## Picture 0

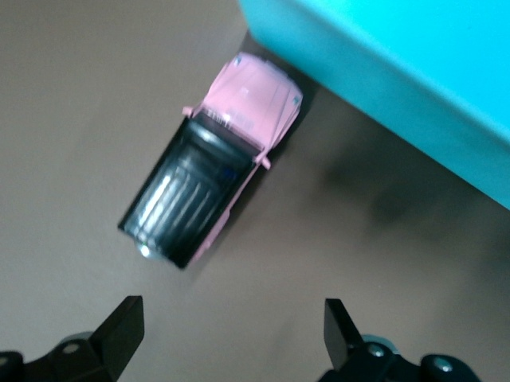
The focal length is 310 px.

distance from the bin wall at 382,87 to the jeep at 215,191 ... 0.074 m
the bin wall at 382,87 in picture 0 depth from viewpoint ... 0.106 m
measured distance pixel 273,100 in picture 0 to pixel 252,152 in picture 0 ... 0.024 m
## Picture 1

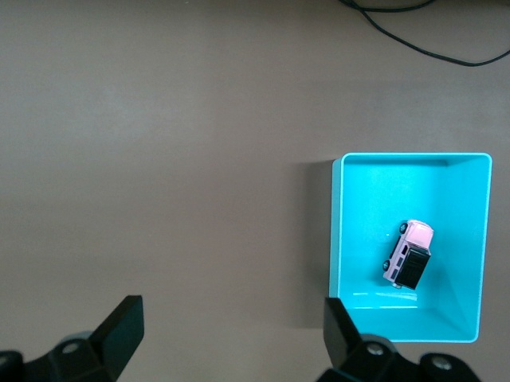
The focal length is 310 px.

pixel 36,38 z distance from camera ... 0.522 m
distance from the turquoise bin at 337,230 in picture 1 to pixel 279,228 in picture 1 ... 0.116 m
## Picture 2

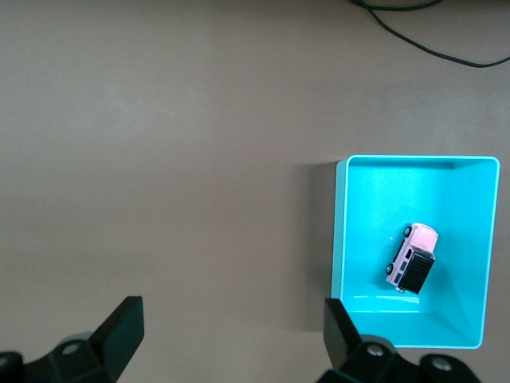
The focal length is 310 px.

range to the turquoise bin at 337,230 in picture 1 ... 0.476 m
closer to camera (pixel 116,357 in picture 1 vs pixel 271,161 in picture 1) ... Pixel 116,357 in picture 1
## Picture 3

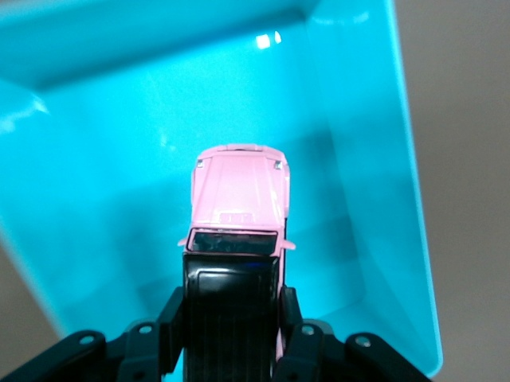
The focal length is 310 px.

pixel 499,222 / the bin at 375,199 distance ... 0.177 m
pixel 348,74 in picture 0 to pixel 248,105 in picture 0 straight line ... 0.042 m
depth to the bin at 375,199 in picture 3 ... 0.226 m
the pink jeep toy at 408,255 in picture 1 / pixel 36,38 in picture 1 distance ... 0.735 m
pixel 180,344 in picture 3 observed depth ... 0.138 m
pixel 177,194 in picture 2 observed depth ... 0.544 m
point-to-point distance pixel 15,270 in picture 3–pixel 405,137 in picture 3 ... 0.278 m
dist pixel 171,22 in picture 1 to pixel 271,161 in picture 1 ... 0.289 m
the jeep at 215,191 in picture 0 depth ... 0.130 m
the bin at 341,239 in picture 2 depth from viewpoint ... 0.470 m
